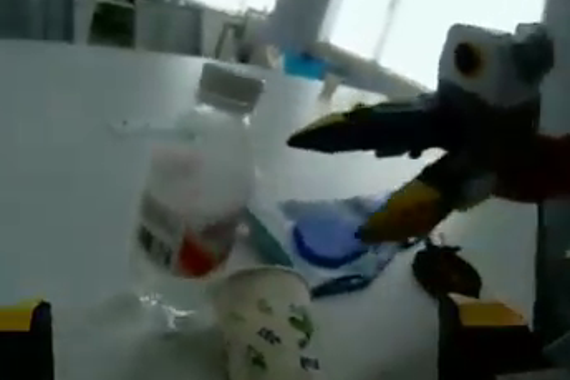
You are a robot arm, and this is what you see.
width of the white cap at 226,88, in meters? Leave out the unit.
0.019
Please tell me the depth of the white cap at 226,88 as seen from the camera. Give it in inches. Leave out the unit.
6.6
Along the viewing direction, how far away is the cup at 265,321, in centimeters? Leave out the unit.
18.2
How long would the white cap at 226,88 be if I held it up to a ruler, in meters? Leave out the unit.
0.030
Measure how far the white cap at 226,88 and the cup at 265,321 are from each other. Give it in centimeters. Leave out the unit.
12.8
